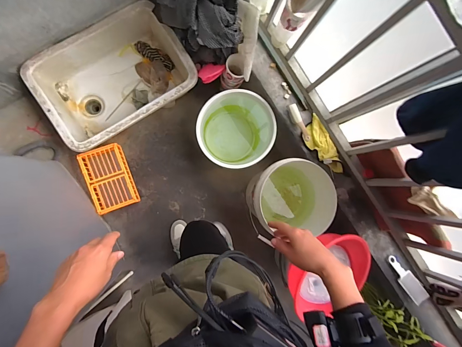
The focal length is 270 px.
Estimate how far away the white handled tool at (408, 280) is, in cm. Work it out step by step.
Edges: (388, 255), (424, 301)
Physical size across the line of sight ≈ 23.6 cm
Apparent size = √((424 - 388)² + (301 - 255)²) = 58 px
Distance = focal length × physical size / apparent size = 270 × 23.6 / 58 = 109.9 cm
